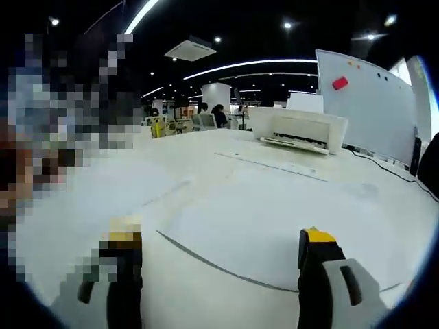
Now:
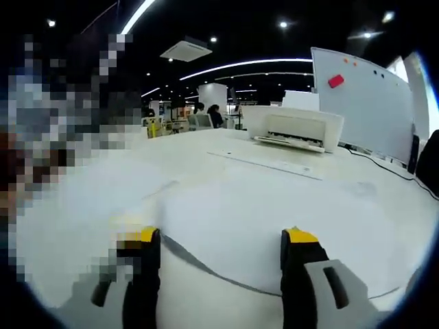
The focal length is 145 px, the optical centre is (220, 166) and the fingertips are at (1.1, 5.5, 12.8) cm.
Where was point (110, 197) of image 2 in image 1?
[117, 198]
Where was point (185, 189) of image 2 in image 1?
[194, 190]
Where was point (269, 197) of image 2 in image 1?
[278, 198]
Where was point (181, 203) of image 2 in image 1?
[191, 205]
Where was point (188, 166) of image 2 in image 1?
[196, 167]
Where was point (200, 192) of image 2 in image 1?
[210, 194]
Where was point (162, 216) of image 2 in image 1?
[172, 217]
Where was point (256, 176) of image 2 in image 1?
[265, 177]
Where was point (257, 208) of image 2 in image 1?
[268, 209]
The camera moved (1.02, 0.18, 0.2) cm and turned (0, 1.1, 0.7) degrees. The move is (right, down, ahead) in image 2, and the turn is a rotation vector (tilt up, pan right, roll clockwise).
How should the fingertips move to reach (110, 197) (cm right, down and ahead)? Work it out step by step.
Match in image 1: (117, 198)
Lens distortion: too large to triangulate
Depth by eye ≈ 16.5 cm
Right of the camera ≈ -16.1 cm
Down from the camera ≈ 4.6 cm
From the fingertips = (right, down, depth) − fingertips = (-16.1, 4.6, 16.5) − (1.1, 5.5, 12.8) = (-17.2, -0.9, 3.7) cm
Would closing now pinch that exact spot? no
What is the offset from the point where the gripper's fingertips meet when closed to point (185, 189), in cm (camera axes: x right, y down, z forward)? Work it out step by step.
Match in image 1: (194, 190)
Lens distortion: small
Without the rotation = (194, 190) rotated by (0, -1.1, -0.7) degrees = (191, 190)
Disparity in x = 191 − 185 = 6 px, too small to triangulate
Depth by eye ≈ 19.9 cm
Right of the camera ≈ -4.9 cm
Down from the camera ≈ 3.3 cm
From the fingertips = (right, down, depth) − fingertips = (-4.9, 3.3, 19.9) − (1.1, 5.5, 12.8) = (-6.0, -2.2, 7.1) cm
Would closing now pinch that exact spot? no
